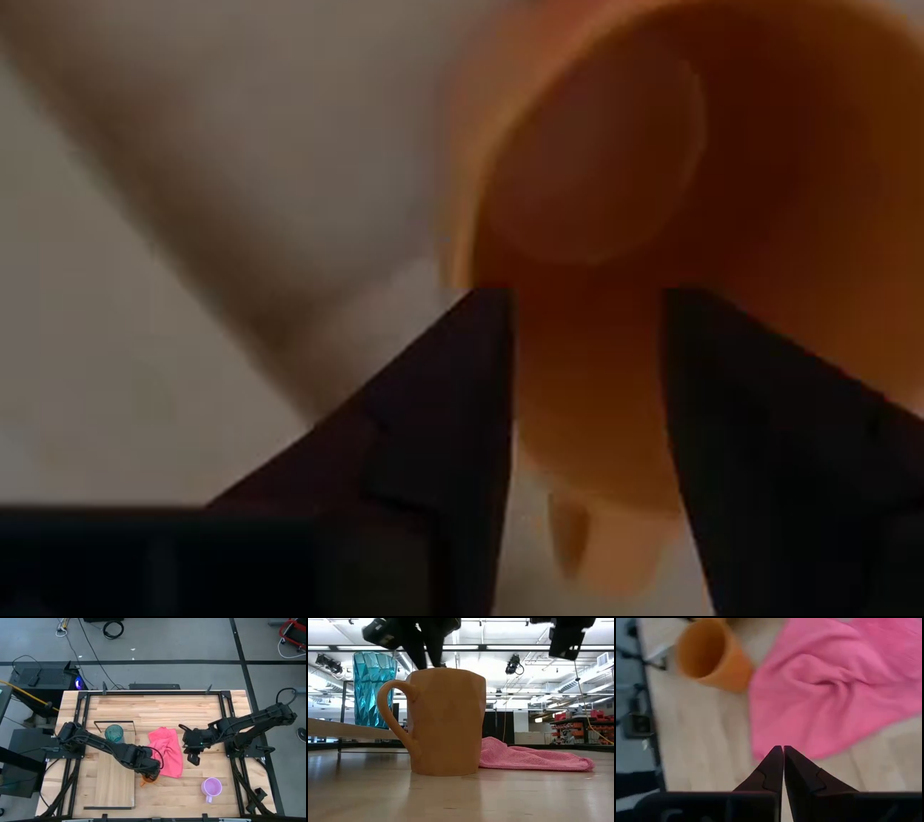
Is 200 millimetres more than the distance from the fingertips to the orange mug @ x=729, y=233?
yes
